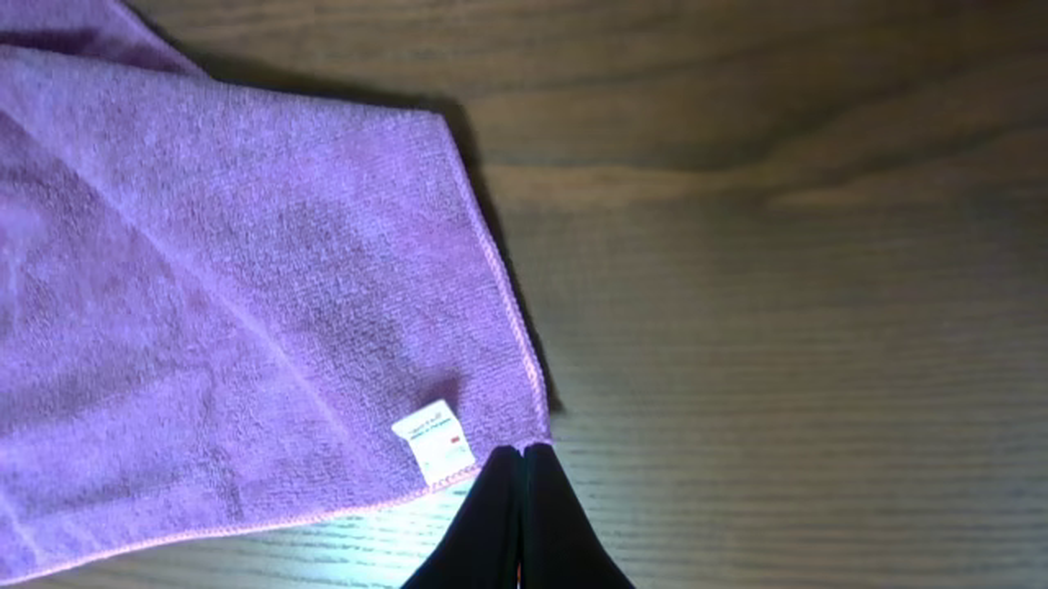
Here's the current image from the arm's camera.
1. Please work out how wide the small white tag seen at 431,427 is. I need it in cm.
~2.1 cm
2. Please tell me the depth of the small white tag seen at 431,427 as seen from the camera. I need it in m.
~0.202 m
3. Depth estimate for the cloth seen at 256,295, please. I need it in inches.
~7.6 in
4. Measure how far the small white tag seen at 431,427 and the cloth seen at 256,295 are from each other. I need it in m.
~0.081 m
